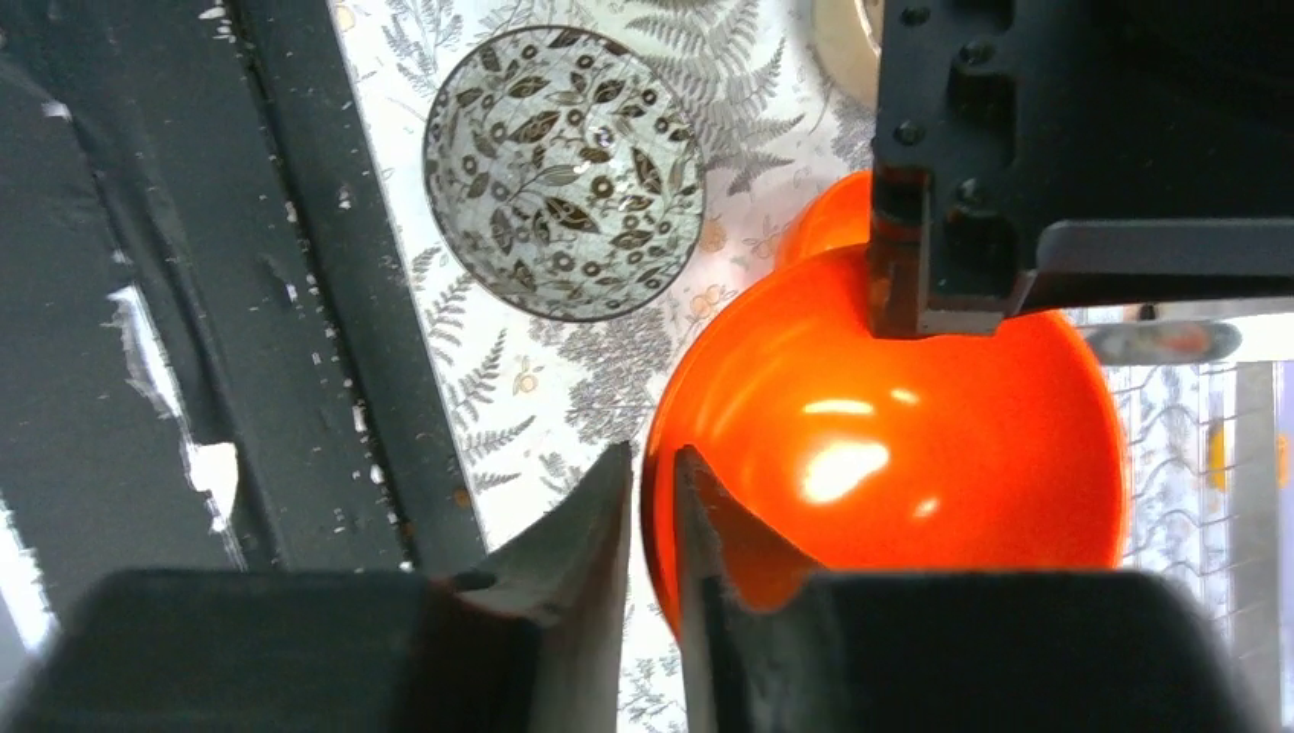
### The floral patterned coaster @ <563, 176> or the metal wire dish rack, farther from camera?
metal wire dish rack

